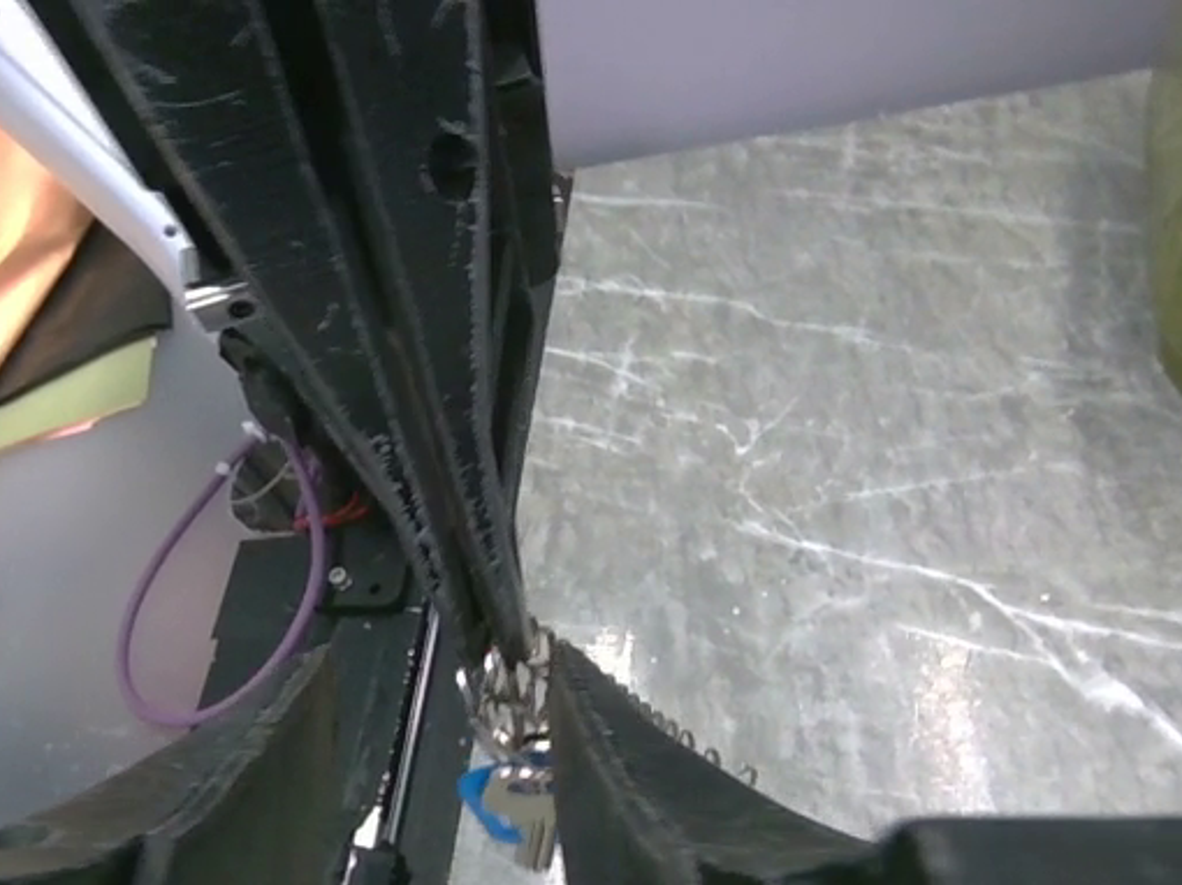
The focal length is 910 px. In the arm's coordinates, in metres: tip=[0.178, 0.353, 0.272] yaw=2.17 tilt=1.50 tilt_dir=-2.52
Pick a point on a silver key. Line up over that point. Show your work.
Silver key: pixel (522, 793)
Spot straight below the gripper: (460, 697)
Error right in the picture ≈ 0.006 m
Error up in the picture ≈ -0.011 m
Picture right, in the arm's axes = (cos(yaw), sin(yaw)) = (cos(2.17), sin(2.17)) = (-0.564, 0.826)
Picture up, in the arm's axes = (-sin(yaw), cos(yaw)) = (-0.826, -0.564)
Move = error right * picture right + error up * picture up = 0.006 * (-0.564, 0.826) + (-0.011) * (-0.826, -0.564) = (0.006, 0.011) m
Goal = tip + move = (0.178, 0.353) + (0.006, 0.011) = (0.184, 0.364) m
Distance to move = sqrt(0.006^2 + 0.011^2) = 0.013 m
Already lined up (within 0.02 m)? 0.013 < 0.02, so yes
